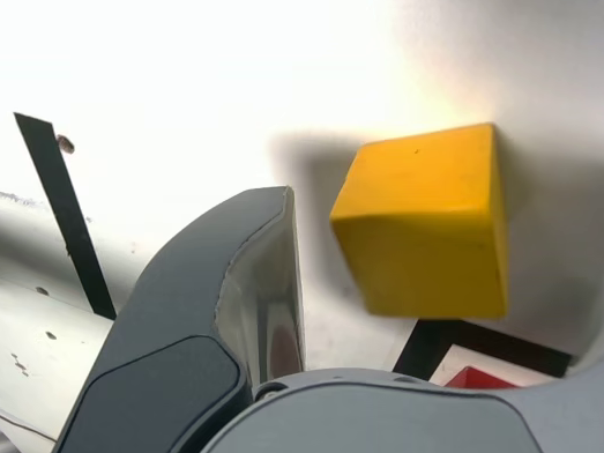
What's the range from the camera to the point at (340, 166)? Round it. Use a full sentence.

Looking through the camera, the point at (340, 166) is about 16cm away.

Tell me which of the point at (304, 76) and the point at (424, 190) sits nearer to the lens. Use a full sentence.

Checking the point at (304, 76) against the point at (424, 190), the one with less depth is the point at (424, 190).

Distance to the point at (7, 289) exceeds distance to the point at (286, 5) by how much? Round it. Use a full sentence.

The difference in camera distance, the point at (7, 289) minus the point at (286, 5), is 19cm.

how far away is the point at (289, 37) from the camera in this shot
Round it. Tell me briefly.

The point at (289, 37) is at a depth of 13cm.

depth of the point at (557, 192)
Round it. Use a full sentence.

Relative to the camera, the point at (557, 192) sits at a depth of 14cm.

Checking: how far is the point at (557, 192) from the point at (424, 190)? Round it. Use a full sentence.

The straight-line distance between the point at (557, 192) and the point at (424, 190) is 5cm.

